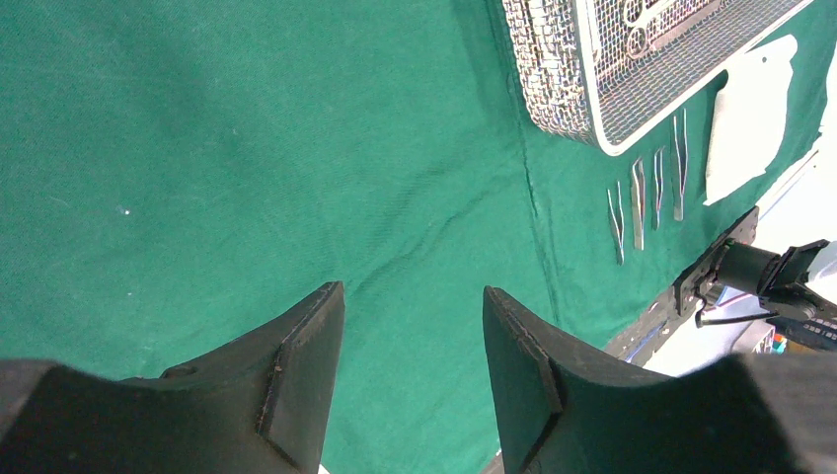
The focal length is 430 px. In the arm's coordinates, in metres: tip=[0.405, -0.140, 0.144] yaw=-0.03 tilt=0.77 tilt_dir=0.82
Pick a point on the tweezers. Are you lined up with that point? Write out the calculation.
Tweezers: pixel (638, 173)
Spot straight below the gripper: (299, 213)
Offset right in the image ≈ 0.344 m
Offset up in the image ≈ -0.007 m, after correcting for the viewing angle (in raw pixels, the point is above the landing spot)
Image right, in the arm's axes = (cos(yaw), sin(yaw)) = (cos(-0.03), sin(-0.03)) = (1.000, -0.030)
Image up, in the arm's axes = (-sin(yaw), cos(yaw)) = (0.030, 1.000)
Move = offset right × image right + offset up × image up = 0.344 × (1.000, -0.030) + (-0.007) × (0.030, 1.000) = (0.344, -0.017) m
Target = tip + move = (0.405, -0.140) + (0.344, -0.017) = (0.749, -0.157) m
Distance to move = √(0.344² + (-0.017)²) = 0.344 m
Lined up (within 0.02 m)? 0.344 ≥ 0.02, so no
